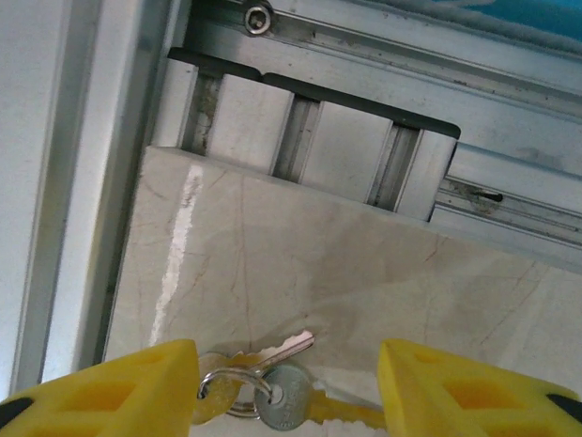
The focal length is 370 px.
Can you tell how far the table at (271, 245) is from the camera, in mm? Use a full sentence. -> The distance between the lens and the table at (271, 245) is 99 millimetres.
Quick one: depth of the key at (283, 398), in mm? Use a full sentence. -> The key at (283, 398) appears at a camera distance of 105 millimetres.
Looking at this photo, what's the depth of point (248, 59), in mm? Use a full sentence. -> The range from the camera to point (248, 59) is 133 millimetres.
